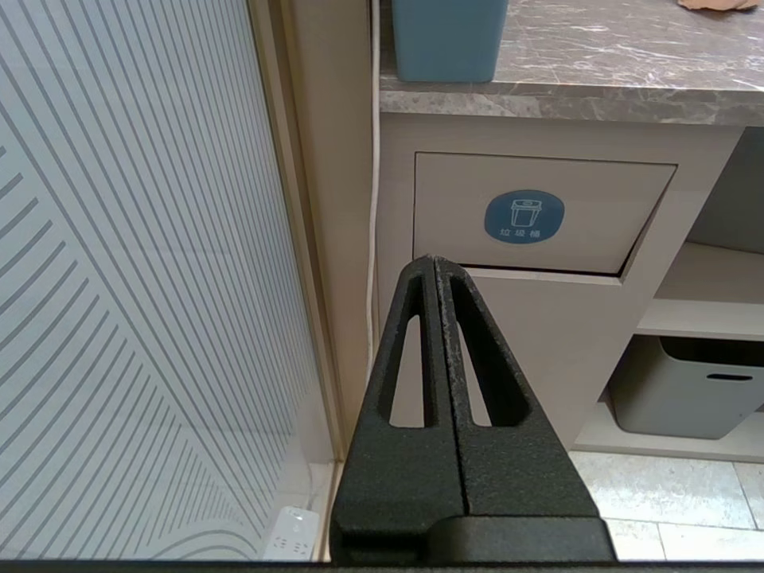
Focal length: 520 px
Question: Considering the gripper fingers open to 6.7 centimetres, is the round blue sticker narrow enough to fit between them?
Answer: No

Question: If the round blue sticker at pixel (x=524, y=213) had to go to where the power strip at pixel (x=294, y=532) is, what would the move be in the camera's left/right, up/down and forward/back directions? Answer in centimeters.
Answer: Left: 30.7 centimetres, down: 43.3 centimetres and forward: 3.5 centimetres

